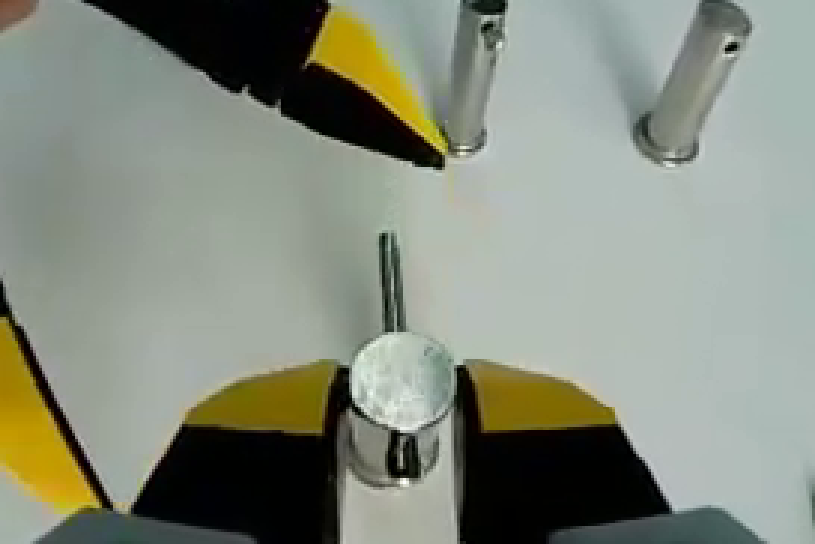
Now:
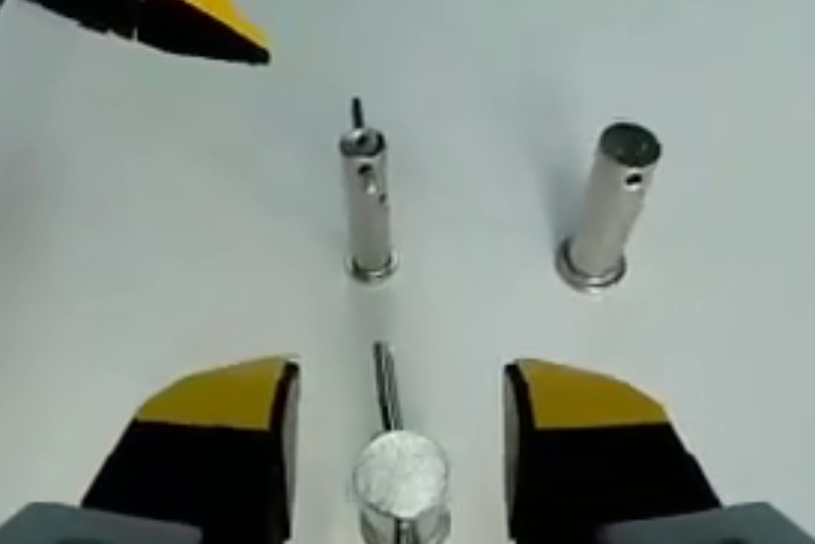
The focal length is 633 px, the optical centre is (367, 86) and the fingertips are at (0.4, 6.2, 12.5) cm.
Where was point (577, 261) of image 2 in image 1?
[656, 136]
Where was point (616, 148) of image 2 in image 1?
[716, 18]
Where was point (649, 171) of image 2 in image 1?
[742, 43]
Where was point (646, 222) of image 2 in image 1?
[724, 98]
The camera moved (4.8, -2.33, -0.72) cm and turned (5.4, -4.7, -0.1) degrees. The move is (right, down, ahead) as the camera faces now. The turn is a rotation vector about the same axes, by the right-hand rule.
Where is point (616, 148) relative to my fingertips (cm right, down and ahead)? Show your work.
Match in image 1: (716, 18)
Lens distortion: too large to triangulate
Estimated depth ≈ 17.7 cm
Right of the camera ≈ 7.4 cm
Down from the camera ≈ 1.8 cm
From the fingertips = (right, down, depth) - fingertips = (7.4, 1.8, 17.7) - (0.4, 6.2, 12.5) = (7.0, -4.4, 5.2) cm
If I closed now, would that point be between the fingertips? no
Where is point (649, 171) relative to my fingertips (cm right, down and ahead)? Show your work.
Match in image 1: (742, 43)
Lens distortion: too large to triangulate
Estimated depth ≈ 17.3 cm
Right of the camera ≈ 8.3 cm
Down from the camera ≈ 2.5 cm
From the fingertips = (right, down, depth) - fingertips = (8.3, 2.5, 17.3) - (0.4, 6.2, 12.5) = (7.9, -3.7, 4.8) cm
If I closed now, would that point be between the fingertips? no
